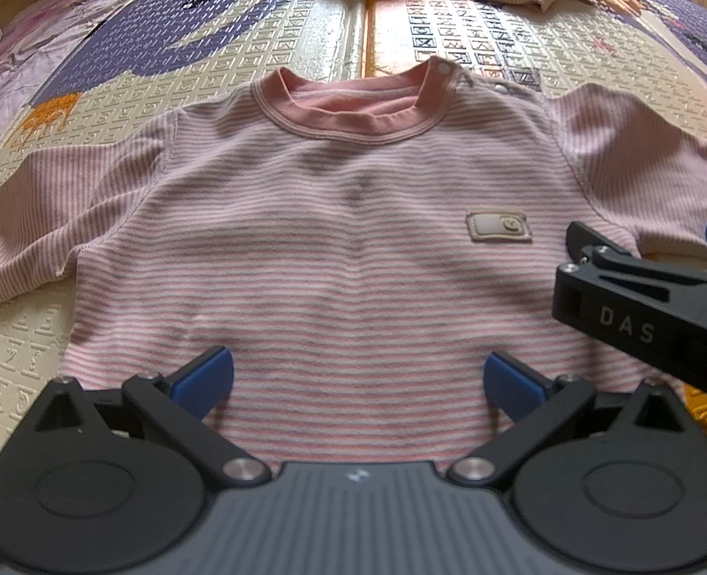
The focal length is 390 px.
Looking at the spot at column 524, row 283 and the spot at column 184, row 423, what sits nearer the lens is the spot at column 184, row 423.
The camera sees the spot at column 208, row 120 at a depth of 9 inches.
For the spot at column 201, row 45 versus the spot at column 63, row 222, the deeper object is the spot at column 201, row 45.
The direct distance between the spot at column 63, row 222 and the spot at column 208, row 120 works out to 5 inches.
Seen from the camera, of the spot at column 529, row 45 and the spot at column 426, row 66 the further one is the spot at column 529, row 45.
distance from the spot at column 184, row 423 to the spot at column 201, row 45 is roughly 14 inches
